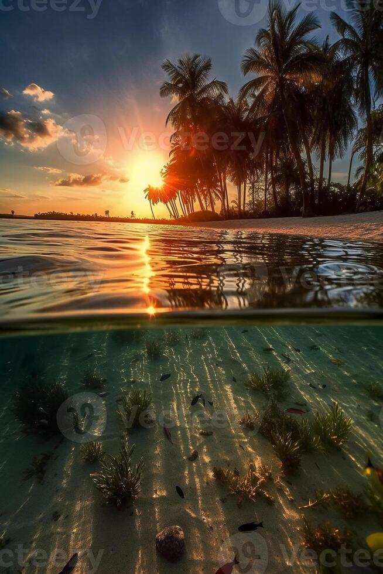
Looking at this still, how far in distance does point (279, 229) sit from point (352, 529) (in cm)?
1482

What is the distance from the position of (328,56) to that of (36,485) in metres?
29.5

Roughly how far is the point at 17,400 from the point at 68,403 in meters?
1.49

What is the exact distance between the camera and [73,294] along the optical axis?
3199 millimetres

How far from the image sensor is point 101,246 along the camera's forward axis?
21.9 feet

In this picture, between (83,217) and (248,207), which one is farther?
(248,207)

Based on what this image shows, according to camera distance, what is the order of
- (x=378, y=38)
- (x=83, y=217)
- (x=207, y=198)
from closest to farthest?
(x=378, y=38)
(x=83, y=217)
(x=207, y=198)

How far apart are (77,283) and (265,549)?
196 inches

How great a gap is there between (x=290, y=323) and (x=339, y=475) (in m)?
4.13

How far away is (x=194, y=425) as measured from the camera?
6668 mm

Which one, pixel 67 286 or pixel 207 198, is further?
pixel 207 198

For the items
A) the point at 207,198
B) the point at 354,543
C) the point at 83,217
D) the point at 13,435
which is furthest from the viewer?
the point at 207,198

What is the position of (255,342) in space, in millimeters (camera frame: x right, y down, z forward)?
(3180, 2745, 13125)

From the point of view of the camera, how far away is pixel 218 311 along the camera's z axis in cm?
309

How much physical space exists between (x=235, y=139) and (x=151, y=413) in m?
29.5

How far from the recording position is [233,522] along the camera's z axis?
442cm

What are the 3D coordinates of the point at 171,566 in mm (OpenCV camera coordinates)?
(-301, 4165, 3941)

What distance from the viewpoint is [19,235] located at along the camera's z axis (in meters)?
8.30

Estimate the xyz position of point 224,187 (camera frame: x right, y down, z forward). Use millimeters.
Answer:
(4122, -12589, 33562)

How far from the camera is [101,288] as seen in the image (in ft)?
11.3

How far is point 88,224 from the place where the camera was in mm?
18484

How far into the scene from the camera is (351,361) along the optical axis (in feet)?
38.5

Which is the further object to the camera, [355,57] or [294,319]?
[355,57]
